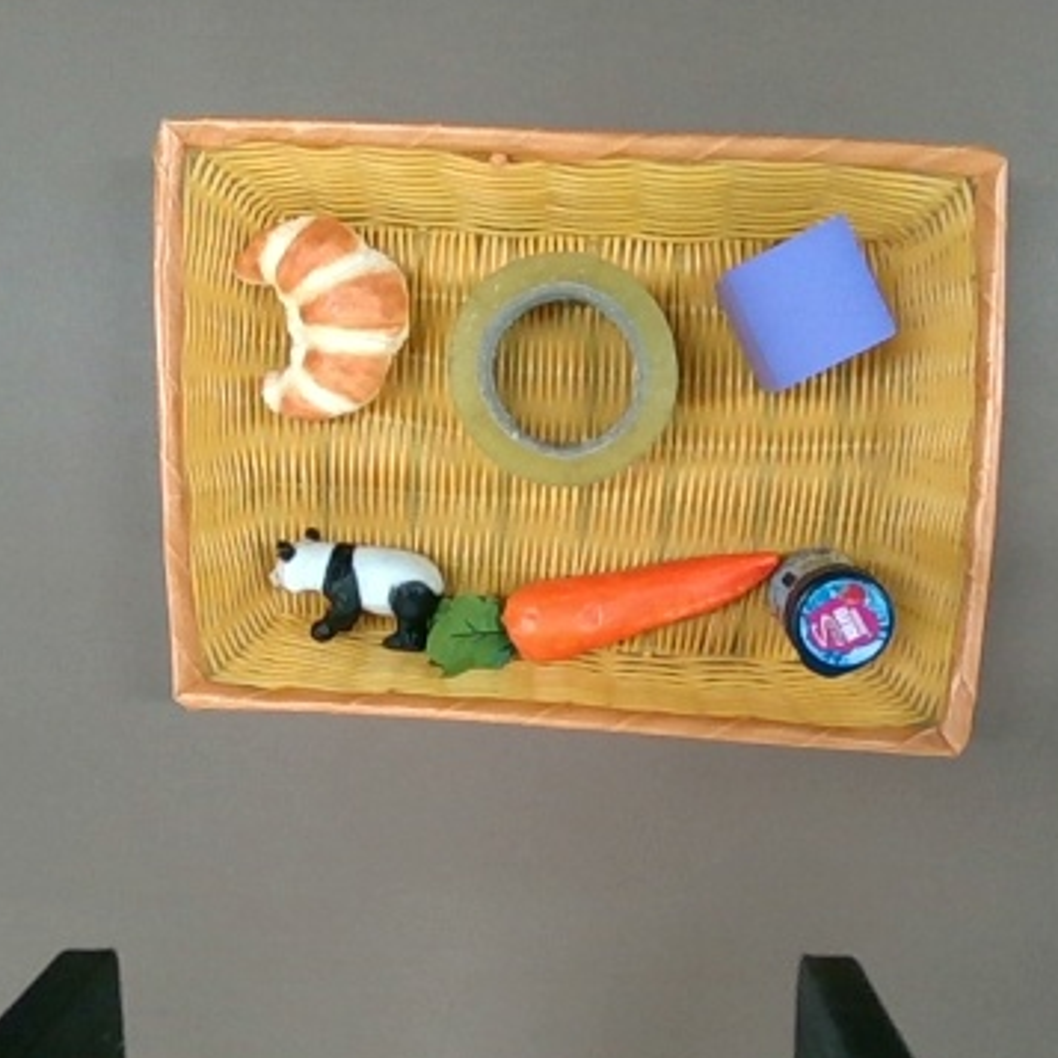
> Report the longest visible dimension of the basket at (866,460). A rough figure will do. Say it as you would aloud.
Sixteen inches.
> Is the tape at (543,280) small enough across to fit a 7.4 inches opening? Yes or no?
Yes.
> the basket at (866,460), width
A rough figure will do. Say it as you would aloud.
Eleven inches.
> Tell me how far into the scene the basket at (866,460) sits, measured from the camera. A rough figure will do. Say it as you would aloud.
Twenty-three inches.
